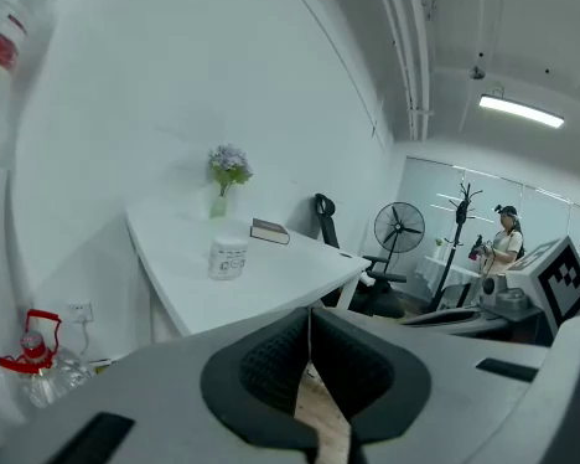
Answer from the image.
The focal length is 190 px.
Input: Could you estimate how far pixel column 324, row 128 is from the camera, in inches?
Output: Estimated at 50.6 in.
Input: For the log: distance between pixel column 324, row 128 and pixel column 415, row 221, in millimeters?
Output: roughly 2298 mm
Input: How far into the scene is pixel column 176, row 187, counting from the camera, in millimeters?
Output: Roughly 683 mm from the viewpoint.
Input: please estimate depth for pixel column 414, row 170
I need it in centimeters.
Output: The camera is 291.2 cm from pixel column 414, row 170.
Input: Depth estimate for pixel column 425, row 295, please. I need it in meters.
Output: That's 2.657 m.
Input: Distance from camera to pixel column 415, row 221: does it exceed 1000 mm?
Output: yes
